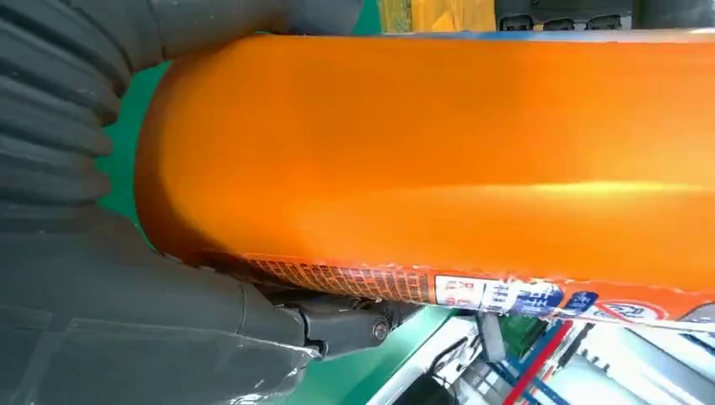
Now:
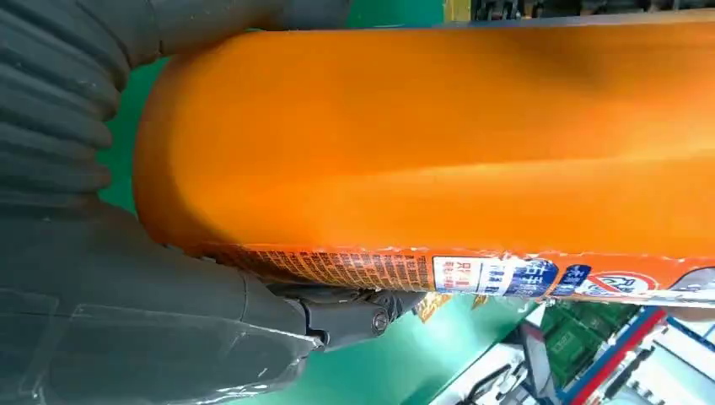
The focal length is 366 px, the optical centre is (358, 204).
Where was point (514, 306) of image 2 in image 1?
hidden
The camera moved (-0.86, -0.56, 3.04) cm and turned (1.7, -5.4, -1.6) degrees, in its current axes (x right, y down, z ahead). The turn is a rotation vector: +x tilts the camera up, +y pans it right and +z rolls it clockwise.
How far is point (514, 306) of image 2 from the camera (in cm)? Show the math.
Same point in image 1: hidden, so can't triangulate
Estimated depth ~ 69.9 cm
